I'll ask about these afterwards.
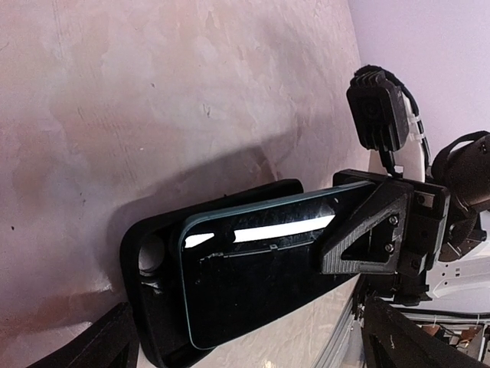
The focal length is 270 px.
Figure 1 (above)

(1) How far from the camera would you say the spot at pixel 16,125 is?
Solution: 6.3 cm
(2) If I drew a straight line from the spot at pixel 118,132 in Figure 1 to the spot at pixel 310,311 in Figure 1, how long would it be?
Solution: 25.9 cm
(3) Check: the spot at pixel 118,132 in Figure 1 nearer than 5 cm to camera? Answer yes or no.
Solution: no
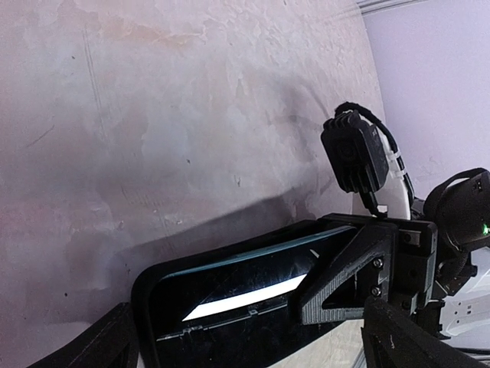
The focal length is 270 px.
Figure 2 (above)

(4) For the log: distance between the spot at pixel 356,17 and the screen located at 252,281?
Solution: 61.4 cm
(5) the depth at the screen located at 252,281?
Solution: 12.2 cm
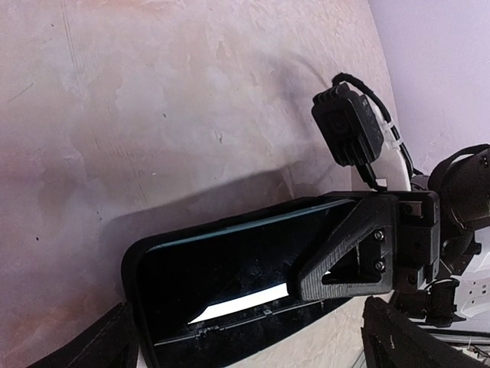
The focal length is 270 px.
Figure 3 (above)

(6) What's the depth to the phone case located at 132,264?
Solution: 9.6 cm
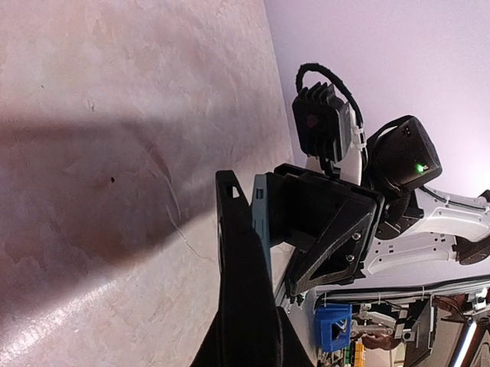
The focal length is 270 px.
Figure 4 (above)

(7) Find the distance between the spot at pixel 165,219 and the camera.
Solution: 20.0 cm
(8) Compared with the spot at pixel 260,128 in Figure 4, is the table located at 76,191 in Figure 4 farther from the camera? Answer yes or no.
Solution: no
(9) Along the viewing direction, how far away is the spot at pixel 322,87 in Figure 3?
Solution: 25.1 cm
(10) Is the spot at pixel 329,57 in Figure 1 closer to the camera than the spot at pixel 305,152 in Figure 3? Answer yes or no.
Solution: no
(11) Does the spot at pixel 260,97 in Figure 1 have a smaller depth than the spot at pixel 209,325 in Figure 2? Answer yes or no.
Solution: no
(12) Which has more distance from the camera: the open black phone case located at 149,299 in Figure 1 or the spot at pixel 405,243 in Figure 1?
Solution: the spot at pixel 405,243 in Figure 1
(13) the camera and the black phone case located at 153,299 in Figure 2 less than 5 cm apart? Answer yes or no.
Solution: no
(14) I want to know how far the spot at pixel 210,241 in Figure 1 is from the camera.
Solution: 10.8 cm
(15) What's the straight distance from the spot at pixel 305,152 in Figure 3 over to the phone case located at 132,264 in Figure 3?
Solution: 16.3 cm
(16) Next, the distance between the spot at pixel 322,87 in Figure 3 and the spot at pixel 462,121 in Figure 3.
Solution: 50.9 cm
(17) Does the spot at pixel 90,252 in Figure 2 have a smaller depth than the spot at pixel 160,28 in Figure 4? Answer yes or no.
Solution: yes
